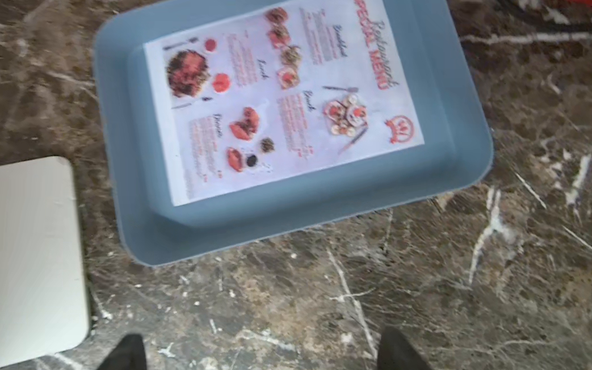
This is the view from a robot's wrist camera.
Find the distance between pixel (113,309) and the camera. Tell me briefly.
Roughly 31.4 centimeters from the viewpoint.

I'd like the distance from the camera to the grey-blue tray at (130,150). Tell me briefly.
Around 29.8 centimeters.

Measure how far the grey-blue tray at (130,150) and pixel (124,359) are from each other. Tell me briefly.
Around 24.4 centimeters, point to point.

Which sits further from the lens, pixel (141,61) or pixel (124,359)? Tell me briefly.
Pixel (141,61) is deeper.

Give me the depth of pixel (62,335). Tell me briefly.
Its depth is about 30.5 centimeters.

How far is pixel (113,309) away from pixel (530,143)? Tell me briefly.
Looks like 35.4 centimeters.

